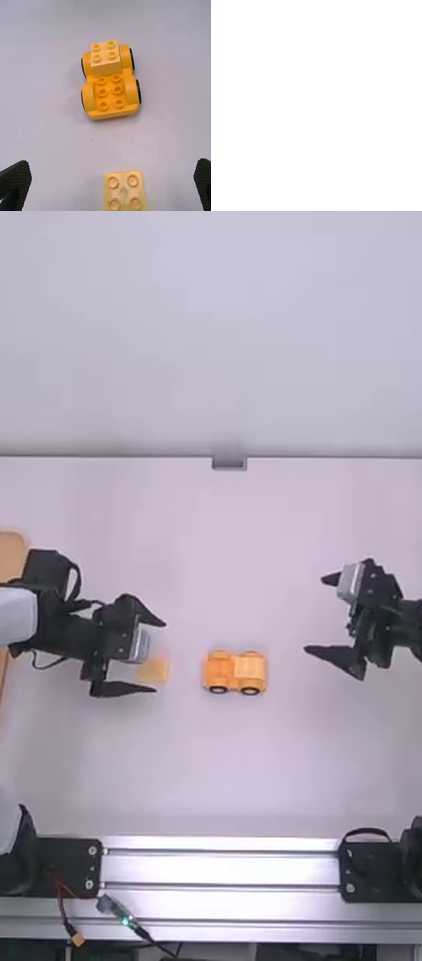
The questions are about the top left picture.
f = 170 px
Move the jaws to point at the paler block at <106, 66>: how far each way, in centimeters? Roughly is fine.
left by 1 cm / up by 3 cm

Need to align with the loose pale-yellow block at <124, 192>: what's my horizontal and vertical correction, in centimeters? Roughly is fine.
right by 1 cm / down by 4 cm

